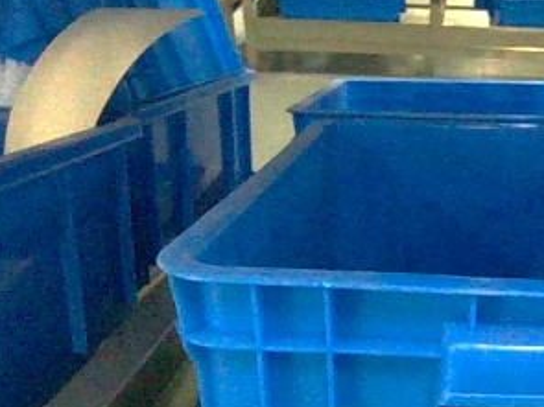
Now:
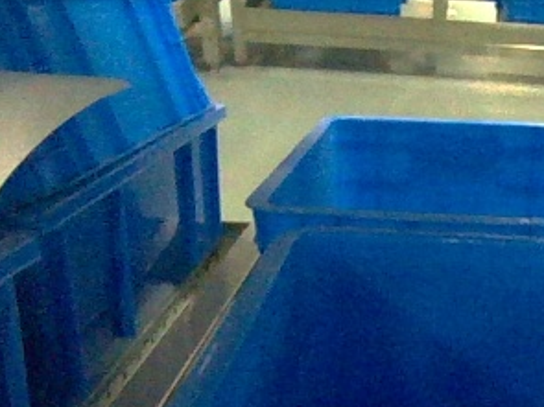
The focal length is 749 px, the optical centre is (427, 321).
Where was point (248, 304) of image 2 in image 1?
[300, 143]
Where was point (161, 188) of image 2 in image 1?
[210, 129]
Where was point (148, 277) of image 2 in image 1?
[198, 203]
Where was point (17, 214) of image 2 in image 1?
[122, 110]
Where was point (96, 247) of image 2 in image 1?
[169, 154]
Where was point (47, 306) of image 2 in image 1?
[141, 181]
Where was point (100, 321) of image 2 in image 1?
[171, 214]
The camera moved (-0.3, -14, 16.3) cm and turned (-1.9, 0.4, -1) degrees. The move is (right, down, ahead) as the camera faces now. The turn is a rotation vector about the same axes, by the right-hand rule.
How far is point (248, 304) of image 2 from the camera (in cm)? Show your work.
In image 1: (300, 143)
Lens distortion: small
Corrected for the turn = (300, 143) rotated by (1.9, -0.4, 1) degrees = (297, 114)
Parallax in y = 114 - 304 = -190 px
Pixels from centre = 114 - 321 = -207 px
Depth = (focal length × move down - pixels from centre × move ahead) / parallax = (749 × (-14) - (-207) × 16.3) / (-190) = (-10486 - (-3374.1)) / (-190) = -7111.9 / (-190) = 37.4 cm
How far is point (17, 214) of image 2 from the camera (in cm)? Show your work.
In image 1: (122, 110)
Lens distortion: small
Corrected for the turn = (122, 110) rotated by (1.9, -0.4, 1) degrees = (117, 77)
Parallax in y = 77 - 214 = -137 px
Pixels from centre = 77 - 321 = -244 px
Depth = (focal length × move down - pixels from centre × move ahead) / parallax = (749 × (-14) - (-244) × 16.3) / (-137) = (-10486 - (-3977.2)) / (-137) = -6508.8 / (-137) = 47.5 cm
